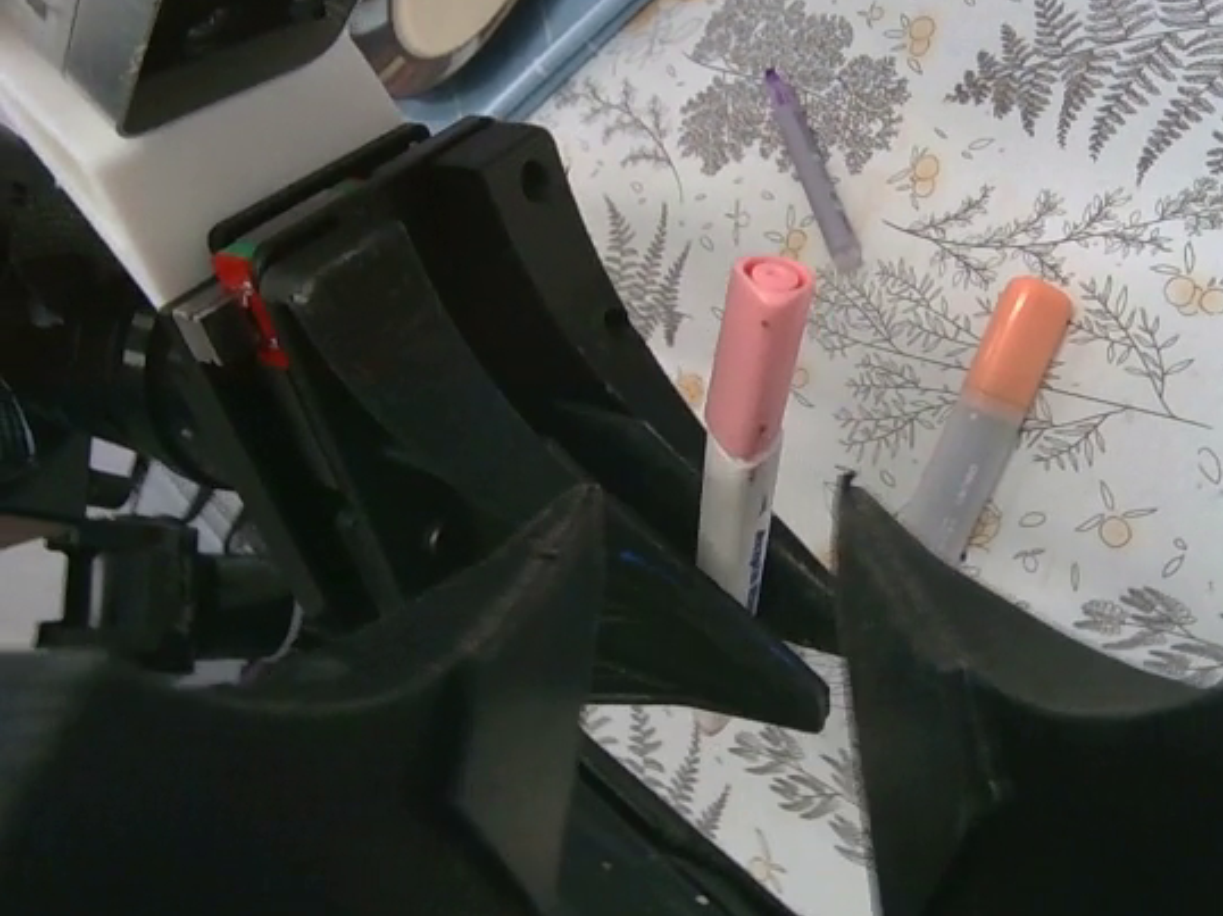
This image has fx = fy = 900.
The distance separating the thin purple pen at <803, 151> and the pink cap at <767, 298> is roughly 25.2 cm.
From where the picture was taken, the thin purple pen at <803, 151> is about 36.2 cm away.
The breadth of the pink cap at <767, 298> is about 1.2 cm.
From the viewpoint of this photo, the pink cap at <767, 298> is 12.6 cm away.
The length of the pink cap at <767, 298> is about 3.3 cm.
